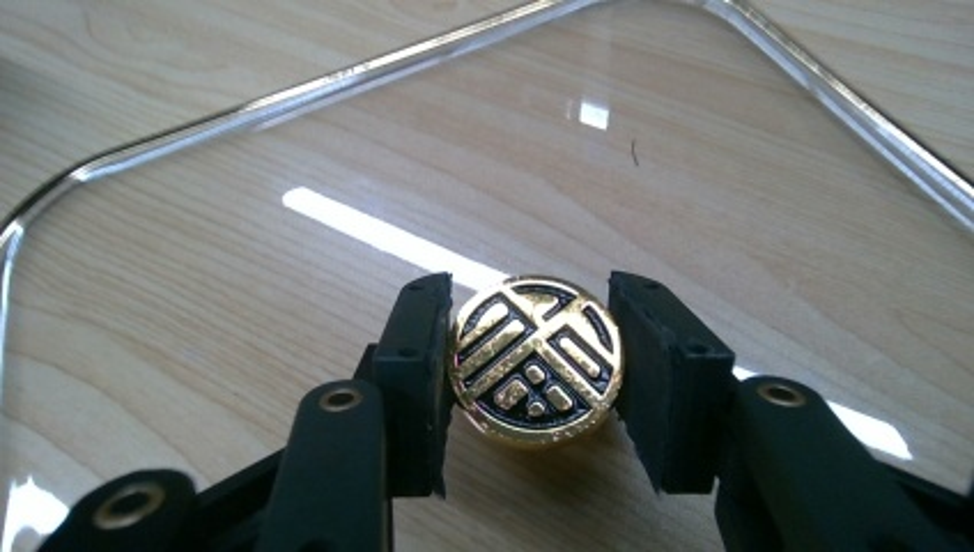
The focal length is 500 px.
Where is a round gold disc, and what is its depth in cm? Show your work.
Position in the image: (536, 355)
Edges: (451, 361), (623, 361)
Size in the image = 623 - 451 = 172 px
Physical size ~ 2.7 cm
Distance from the camera = focal length * physical size / size in the image = 500 * 2.7 / 172 = 7.8 cm
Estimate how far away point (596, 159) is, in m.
0.150
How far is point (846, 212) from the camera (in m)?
0.136
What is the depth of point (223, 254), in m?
0.140
